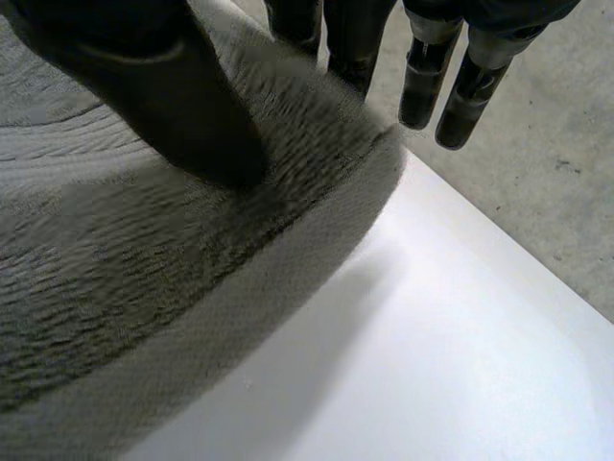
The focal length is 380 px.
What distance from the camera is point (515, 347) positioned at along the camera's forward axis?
34.8 cm

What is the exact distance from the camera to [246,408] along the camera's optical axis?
0.686 ft

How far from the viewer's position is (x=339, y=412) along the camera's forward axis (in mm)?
230

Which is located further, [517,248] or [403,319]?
[517,248]

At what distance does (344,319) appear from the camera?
278 millimetres

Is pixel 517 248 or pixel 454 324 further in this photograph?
pixel 517 248

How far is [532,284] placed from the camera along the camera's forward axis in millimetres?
438

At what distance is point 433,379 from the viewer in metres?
0.278

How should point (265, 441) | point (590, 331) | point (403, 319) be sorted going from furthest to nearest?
point (590, 331) → point (403, 319) → point (265, 441)

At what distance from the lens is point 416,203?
1.423 ft

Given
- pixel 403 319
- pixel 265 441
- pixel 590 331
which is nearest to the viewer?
pixel 265 441

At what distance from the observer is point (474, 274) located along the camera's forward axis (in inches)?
15.47

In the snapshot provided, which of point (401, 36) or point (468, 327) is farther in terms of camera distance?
point (401, 36)

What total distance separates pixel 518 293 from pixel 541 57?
0.915ft

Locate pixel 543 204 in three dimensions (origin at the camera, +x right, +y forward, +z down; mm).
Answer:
(305, 476, -30)

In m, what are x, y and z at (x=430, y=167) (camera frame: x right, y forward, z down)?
(0.180, 0.536, -0.085)

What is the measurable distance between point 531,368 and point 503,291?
3.31 inches

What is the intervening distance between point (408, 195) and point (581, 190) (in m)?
0.216

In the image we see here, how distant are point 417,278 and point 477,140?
25.4 centimetres

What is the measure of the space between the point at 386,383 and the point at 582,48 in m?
0.433

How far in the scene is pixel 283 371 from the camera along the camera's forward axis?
0.761 feet

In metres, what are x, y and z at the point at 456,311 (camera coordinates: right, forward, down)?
(0.138, 0.340, 0.076)

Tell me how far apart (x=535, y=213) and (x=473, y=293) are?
19.2 cm
